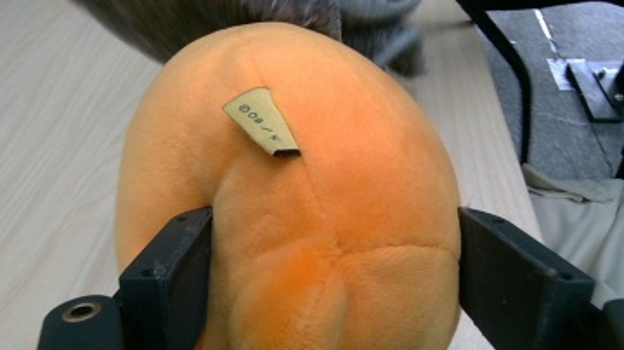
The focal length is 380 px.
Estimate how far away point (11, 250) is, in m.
0.211
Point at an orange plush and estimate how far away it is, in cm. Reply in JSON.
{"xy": [333, 309], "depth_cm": 7.0}
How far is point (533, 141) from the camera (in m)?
1.093
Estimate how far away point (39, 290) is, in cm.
19.3
